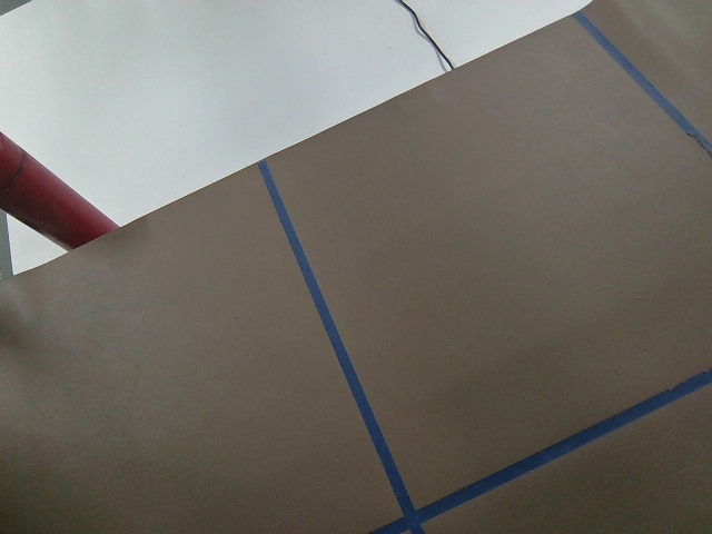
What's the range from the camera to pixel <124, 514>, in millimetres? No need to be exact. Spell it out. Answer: Four hundred fifty-nine millimetres.
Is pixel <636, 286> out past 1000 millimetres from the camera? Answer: Nope.
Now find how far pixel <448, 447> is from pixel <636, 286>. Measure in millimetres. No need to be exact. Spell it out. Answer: Two hundred eighteen millimetres.
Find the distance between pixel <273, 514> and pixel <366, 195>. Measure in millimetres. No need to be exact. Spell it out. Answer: Three hundred sixteen millimetres.
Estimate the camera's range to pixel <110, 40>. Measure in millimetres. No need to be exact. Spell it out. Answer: Eight hundred ninety-two millimetres.
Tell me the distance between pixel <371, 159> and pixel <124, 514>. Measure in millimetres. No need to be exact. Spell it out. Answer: Four hundred eighteen millimetres.
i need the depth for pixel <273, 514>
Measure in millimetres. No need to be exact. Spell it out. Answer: Four hundred thirty-six millimetres.
